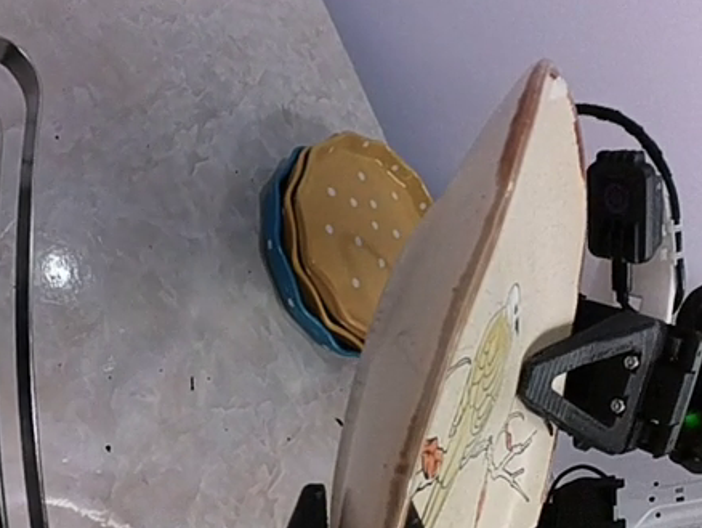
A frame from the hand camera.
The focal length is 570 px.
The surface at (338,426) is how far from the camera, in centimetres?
Its depth is about 44 cm.

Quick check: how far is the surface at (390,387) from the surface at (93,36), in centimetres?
~37 cm

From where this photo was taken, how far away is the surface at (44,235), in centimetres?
It's roughly 28 cm from the lens.

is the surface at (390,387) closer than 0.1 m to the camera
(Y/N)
Y.

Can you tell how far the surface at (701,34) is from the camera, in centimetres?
It's about 52 cm away.

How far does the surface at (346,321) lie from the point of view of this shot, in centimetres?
The surface at (346,321) sits about 42 cm away.

